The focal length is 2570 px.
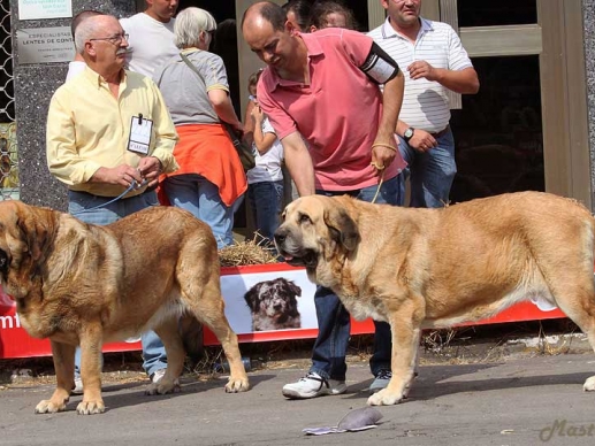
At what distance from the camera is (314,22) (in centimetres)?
1964

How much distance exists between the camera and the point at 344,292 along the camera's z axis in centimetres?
1420

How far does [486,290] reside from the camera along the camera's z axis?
1446 centimetres

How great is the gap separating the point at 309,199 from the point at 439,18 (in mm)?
8194

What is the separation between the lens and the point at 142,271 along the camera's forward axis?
1559cm

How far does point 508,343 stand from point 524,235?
13.5 ft

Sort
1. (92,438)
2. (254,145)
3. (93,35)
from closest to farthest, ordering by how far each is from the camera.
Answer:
(92,438) → (93,35) → (254,145)

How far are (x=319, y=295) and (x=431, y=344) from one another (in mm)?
3202

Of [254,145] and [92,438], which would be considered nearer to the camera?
[92,438]

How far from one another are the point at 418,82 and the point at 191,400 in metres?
3.97

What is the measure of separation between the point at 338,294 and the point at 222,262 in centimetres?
406

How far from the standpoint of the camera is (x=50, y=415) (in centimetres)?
1502

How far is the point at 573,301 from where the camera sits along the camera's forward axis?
14231 millimetres

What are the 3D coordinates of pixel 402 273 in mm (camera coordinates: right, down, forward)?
(579, 277, 14205)

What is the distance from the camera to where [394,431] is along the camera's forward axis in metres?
12.8

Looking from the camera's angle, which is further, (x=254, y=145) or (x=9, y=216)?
(x=254, y=145)

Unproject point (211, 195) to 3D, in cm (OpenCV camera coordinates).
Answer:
(-61, -19, 1820)

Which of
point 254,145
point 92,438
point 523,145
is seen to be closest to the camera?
point 92,438

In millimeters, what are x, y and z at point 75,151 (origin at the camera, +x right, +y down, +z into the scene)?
(-1397, -452, 16152)

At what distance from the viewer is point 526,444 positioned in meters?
11.9

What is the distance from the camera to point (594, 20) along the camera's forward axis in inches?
854

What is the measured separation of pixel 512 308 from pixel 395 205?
2826 millimetres
